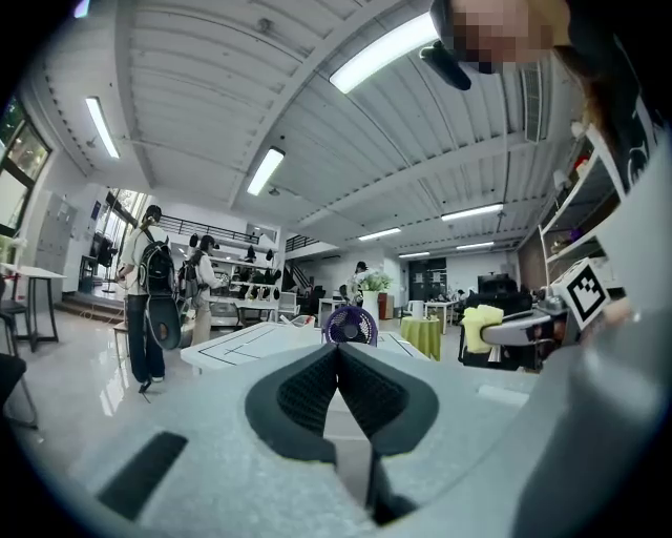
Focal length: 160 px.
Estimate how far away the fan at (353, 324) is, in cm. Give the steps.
Physical span ≈ 15.0 cm
Opposite edges: (325, 322), (376, 326)
Span in the image = √((376 − 325)² + (326 − 322)²) = 51 px
Depth = focal length × physical span / span in the image = 160 × 15.0 / 51 = 47.1 cm
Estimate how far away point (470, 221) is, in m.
3.310
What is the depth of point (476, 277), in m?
4.202
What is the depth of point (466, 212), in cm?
244.5
